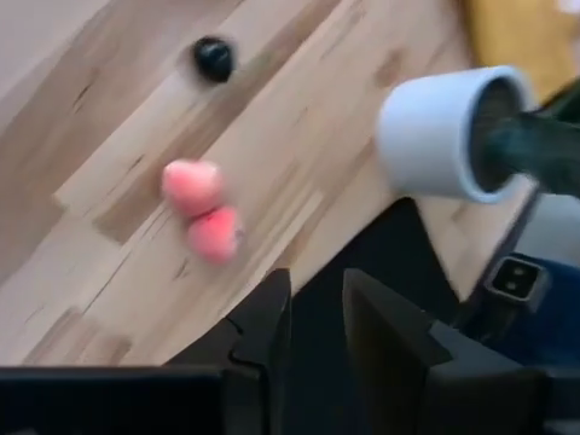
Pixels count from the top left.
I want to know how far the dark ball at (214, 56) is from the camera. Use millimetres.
The camera is 208 millimetres from the dark ball at (214, 56).
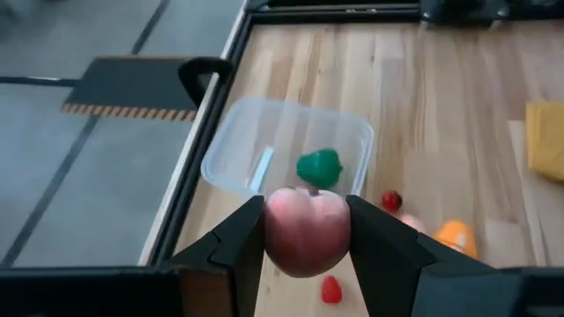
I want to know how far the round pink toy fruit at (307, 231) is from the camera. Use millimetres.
The camera is 90 millimetres from the round pink toy fruit at (307, 231).
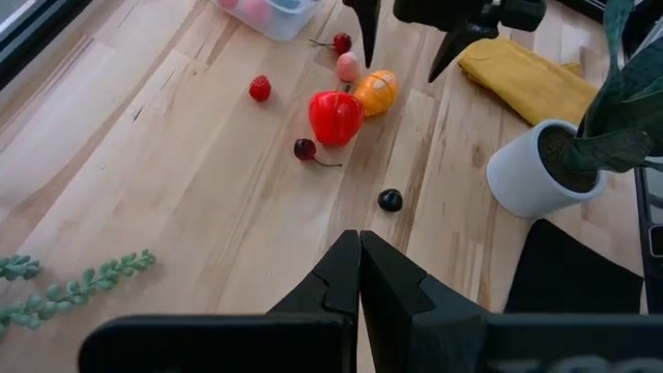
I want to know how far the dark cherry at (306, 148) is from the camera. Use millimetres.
The camera is 339 millimetres from the dark cherry at (306, 148).
